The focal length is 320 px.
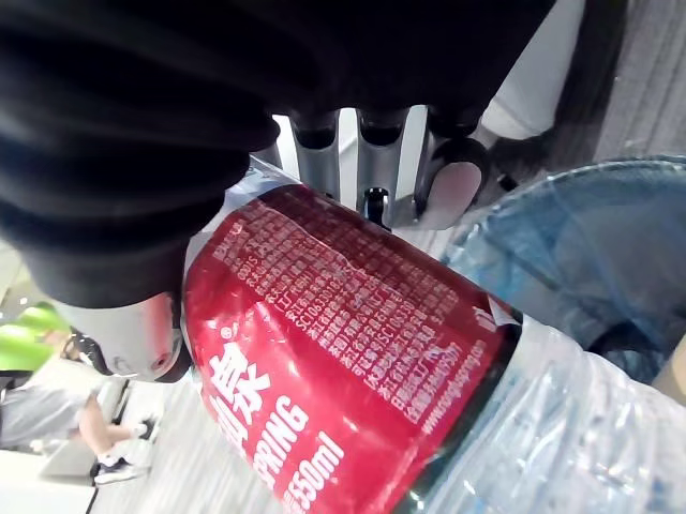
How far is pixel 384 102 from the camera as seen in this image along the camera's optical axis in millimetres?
71

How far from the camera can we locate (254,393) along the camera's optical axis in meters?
0.07

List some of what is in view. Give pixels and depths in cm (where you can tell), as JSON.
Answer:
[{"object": "blue bag", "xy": [600, 245]}, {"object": "label", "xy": [354, 343], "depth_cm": 6.9}]

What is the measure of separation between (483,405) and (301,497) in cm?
4.6

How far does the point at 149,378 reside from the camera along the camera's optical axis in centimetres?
9.4

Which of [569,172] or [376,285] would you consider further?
[569,172]

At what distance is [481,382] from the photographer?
6.5cm

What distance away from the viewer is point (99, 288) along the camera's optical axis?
0.230ft

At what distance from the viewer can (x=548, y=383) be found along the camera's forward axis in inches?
2.65

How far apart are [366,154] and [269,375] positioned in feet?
0.29

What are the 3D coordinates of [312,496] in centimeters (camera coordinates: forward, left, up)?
(7.2, 0.5, -5.0)

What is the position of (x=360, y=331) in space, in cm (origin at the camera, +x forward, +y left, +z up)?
(7.0, -0.6, -1.3)

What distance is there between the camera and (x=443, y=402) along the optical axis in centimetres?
6.5

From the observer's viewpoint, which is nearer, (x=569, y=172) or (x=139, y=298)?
(x=139, y=298)

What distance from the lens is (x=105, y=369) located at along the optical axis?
3.82 inches

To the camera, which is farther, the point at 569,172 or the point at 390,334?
the point at 569,172
